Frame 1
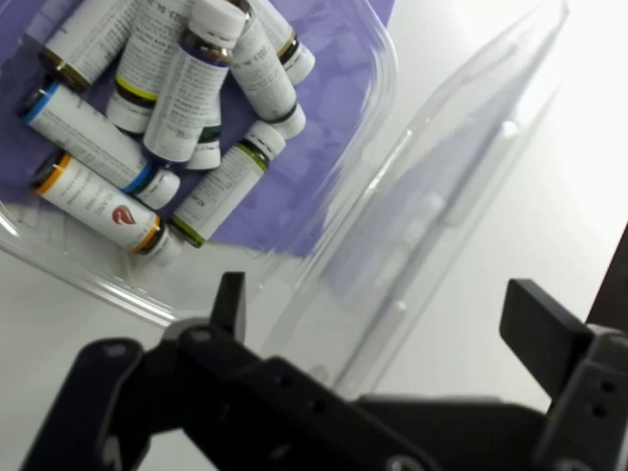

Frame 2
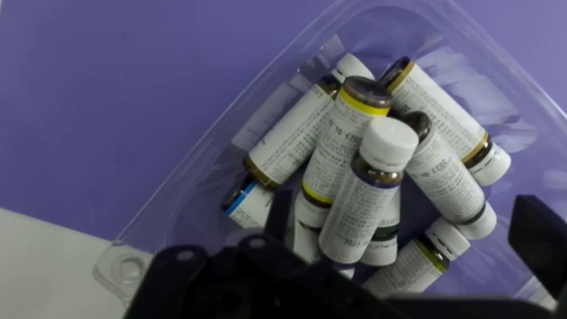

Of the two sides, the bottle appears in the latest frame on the right.
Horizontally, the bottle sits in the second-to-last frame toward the left.
